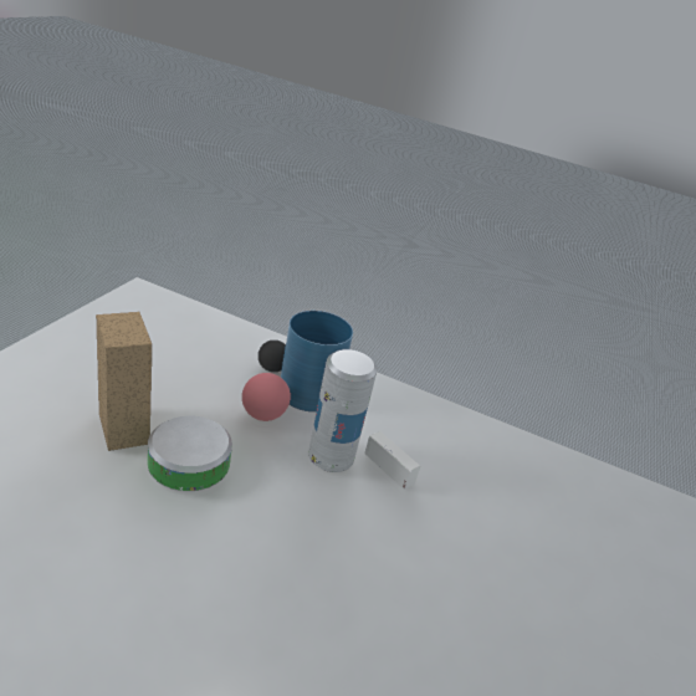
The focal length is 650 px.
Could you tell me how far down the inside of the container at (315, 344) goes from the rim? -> Approximately 3.6 in.
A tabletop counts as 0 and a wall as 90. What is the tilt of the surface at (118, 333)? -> Approximately 0°.
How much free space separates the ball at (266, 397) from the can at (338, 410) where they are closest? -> Approximately 1.8 in.
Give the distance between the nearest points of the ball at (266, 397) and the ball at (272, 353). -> Approximately 1.9 in.
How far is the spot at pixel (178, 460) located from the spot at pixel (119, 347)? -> Approximately 4.9 in.
